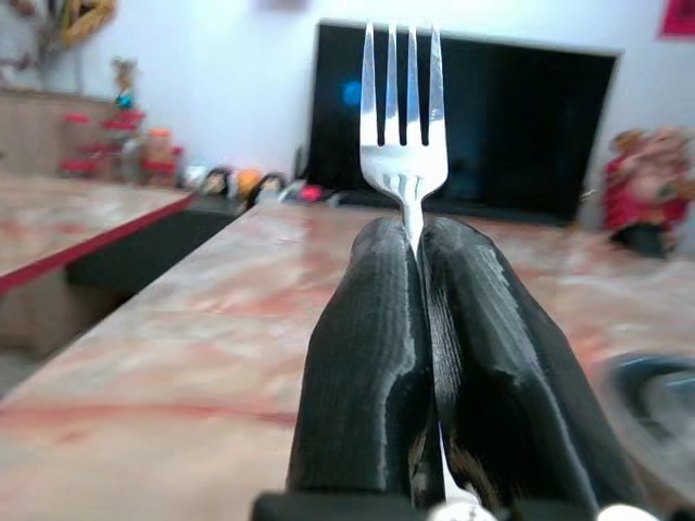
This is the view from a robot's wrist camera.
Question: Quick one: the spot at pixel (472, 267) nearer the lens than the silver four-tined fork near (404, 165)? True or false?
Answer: true

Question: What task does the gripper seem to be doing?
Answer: Holding up a fork

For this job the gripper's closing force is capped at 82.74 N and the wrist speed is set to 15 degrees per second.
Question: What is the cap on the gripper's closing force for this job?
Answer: The gripper's closing force is capped at 82.74 N.

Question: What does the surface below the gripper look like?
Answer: A pinkish, marble-patterned counter or table

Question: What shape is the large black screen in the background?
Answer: Rectangular

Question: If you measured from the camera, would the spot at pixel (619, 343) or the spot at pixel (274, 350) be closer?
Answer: the spot at pixel (274, 350)

